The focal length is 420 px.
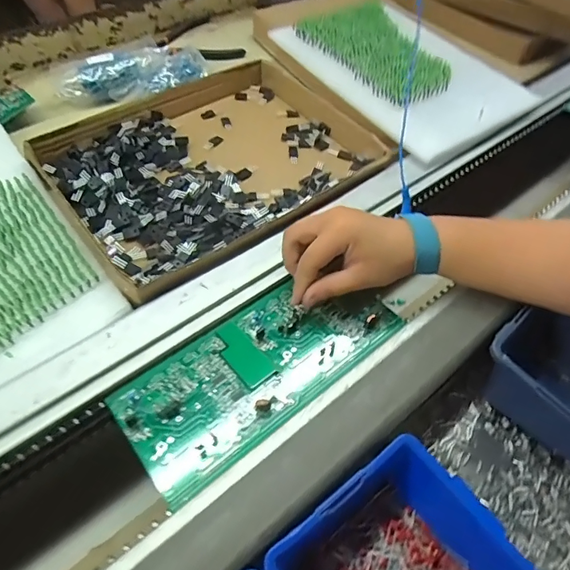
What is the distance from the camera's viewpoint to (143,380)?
314mm

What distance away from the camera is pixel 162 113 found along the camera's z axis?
507 millimetres

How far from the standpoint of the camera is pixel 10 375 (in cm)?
30.3

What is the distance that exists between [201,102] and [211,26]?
0.23 m

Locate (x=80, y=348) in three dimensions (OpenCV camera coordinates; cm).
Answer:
(-15.3, 4.7, 31.7)

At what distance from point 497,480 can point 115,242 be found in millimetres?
377

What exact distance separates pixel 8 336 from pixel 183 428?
0.523ft

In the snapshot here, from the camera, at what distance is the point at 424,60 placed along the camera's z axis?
0.55 metres

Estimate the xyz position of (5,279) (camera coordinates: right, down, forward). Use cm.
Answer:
(-23.3, -0.5, 35.4)

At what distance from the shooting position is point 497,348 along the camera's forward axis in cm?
30.3

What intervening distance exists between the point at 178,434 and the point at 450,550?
19.6cm

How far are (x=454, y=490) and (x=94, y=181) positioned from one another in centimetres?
40.4

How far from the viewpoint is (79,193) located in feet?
1.35

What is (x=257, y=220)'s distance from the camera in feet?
1.33

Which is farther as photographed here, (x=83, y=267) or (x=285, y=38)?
(x=285, y=38)

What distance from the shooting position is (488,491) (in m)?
0.32

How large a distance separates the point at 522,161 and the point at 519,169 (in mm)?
15

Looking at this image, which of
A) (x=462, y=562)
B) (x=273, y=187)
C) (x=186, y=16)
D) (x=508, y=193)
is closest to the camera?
(x=462, y=562)

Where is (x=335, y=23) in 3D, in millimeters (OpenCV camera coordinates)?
(71, -365, 593)

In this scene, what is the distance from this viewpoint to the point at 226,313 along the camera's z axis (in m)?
0.35

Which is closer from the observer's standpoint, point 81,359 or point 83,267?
point 81,359

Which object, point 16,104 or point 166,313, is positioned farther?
point 16,104

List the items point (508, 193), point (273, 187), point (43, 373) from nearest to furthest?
point (43, 373) < point (273, 187) < point (508, 193)
